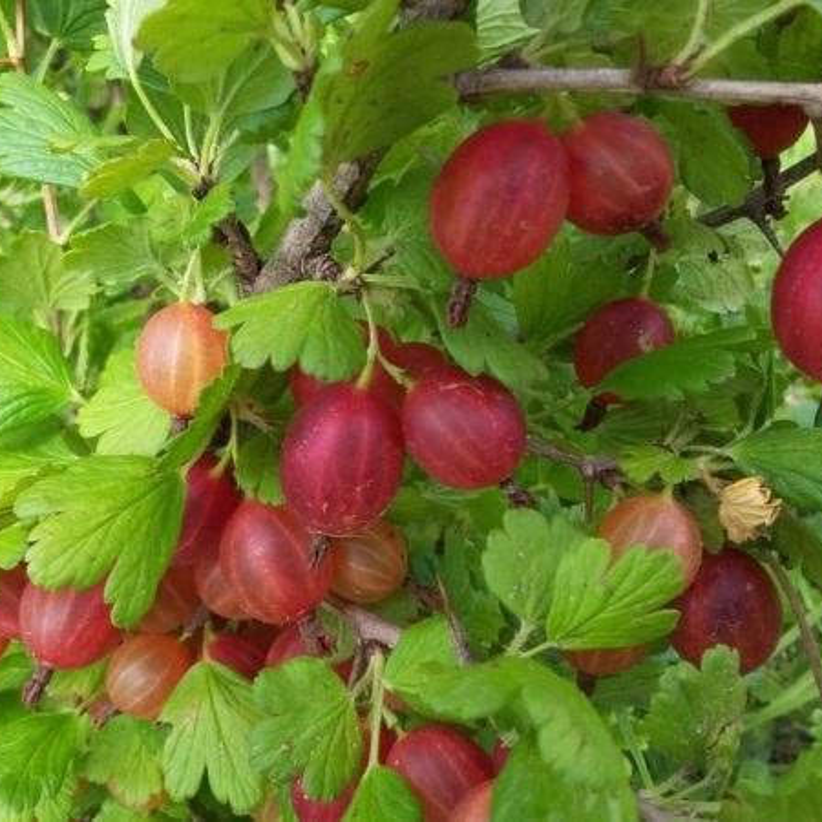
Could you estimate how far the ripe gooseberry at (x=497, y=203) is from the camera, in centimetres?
~15.9 centimetres.

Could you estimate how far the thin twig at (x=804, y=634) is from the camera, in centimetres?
~19.8 centimetres.

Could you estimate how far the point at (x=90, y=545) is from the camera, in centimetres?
~18.6 centimetres.

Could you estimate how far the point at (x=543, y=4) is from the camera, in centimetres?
~16.6 centimetres.

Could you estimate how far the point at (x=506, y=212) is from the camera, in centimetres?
~15.9 centimetres.

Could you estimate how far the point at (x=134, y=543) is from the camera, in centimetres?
~18.7 centimetres.

